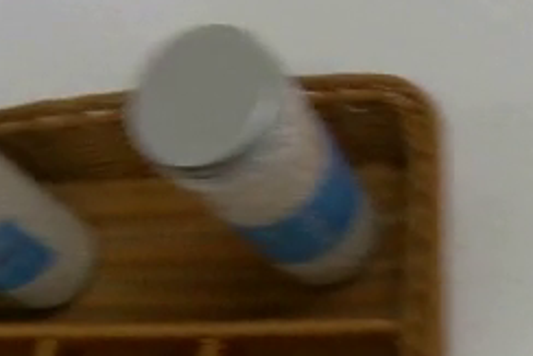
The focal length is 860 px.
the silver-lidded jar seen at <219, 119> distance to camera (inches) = 11.9
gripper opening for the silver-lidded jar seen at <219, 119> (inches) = 2.0
